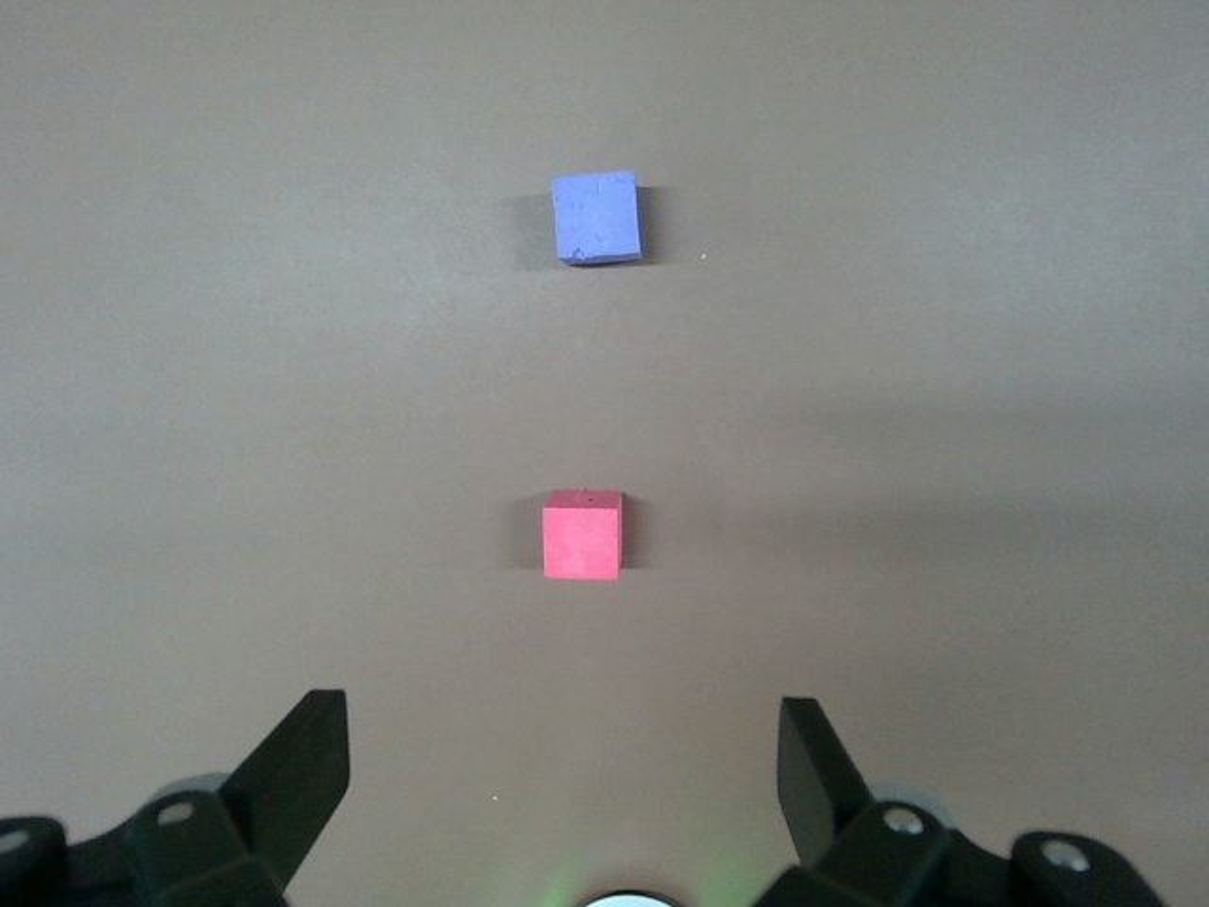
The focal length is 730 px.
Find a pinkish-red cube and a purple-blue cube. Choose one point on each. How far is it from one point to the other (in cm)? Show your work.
Pinkish-red cube: pixel (580, 520), depth ≈ 57.9 cm
Purple-blue cube: pixel (594, 203), depth ≈ 52.9 cm
Gap in the image plane ≈ 23.4 cm
Depth gap = 57.9 - 52.9 = 5.0 cm
Distance = √(gap in the image plane² + depth gap²) = √(23.4² + 5.0²) = 23.9 cm
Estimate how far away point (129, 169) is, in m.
0.606
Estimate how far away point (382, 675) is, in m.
0.679
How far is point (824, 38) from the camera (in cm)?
55.5
